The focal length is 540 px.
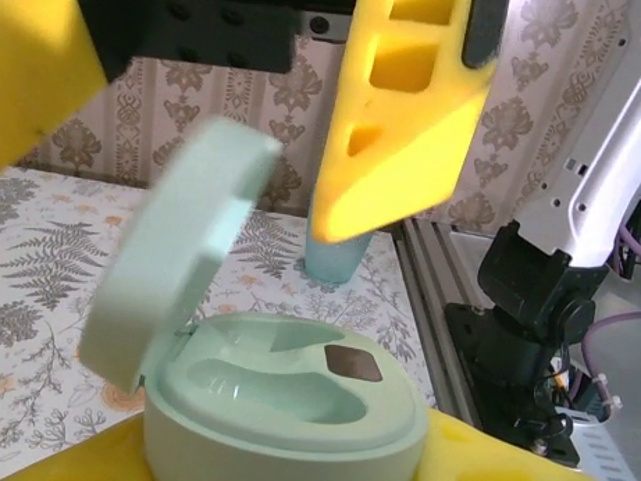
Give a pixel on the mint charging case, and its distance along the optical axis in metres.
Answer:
(281, 446), 0.059 metres

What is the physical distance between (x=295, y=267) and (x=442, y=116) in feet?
1.721

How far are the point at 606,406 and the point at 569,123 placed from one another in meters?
0.374

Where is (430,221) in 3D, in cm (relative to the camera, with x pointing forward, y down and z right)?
(79.1, -2.7, 15.6)

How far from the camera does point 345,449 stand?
0.061m

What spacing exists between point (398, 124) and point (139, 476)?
0.217 feet

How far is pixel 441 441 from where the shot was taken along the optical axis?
3.01 inches

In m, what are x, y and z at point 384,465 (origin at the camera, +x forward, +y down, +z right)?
(0.063, 0.026, 0.007)

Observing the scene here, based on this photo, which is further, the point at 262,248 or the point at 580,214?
the point at 262,248

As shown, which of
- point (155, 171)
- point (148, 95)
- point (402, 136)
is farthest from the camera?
point (155, 171)

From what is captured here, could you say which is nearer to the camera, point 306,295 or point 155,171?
point 306,295

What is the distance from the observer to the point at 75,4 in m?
0.130

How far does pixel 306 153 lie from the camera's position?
2.415ft

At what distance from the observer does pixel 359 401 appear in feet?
0.231

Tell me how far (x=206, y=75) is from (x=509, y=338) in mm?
473

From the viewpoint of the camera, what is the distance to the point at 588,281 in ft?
1.419

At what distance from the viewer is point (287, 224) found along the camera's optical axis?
695 mm

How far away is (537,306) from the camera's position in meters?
0.428
